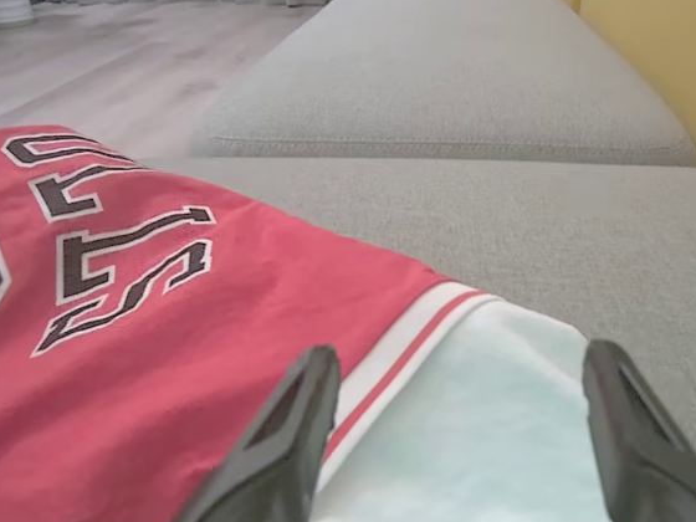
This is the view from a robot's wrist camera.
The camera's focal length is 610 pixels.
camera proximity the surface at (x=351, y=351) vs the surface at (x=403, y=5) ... The surface at (x=351, y=351).
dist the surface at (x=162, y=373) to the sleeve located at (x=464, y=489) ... 0.106 meters.
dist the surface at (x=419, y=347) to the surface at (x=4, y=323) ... 0.148 meters.
